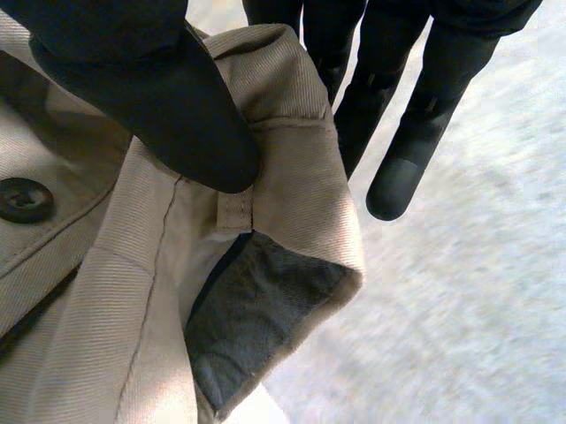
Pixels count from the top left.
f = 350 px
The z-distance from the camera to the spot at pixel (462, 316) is 58.4 centimeters.
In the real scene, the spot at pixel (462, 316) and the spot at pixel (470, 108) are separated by 35.6 centimeters, point to point.
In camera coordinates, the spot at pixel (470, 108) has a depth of 59.4 centimeters.
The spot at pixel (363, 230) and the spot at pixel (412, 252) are 9.2 centimeters apart.
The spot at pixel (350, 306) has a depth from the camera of 62.6 centimeters.
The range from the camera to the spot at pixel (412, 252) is 60.6 centimeters.
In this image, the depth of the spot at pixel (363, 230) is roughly 62.7 centimeters.
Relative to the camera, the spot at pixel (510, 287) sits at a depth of 56.9 centimeters.
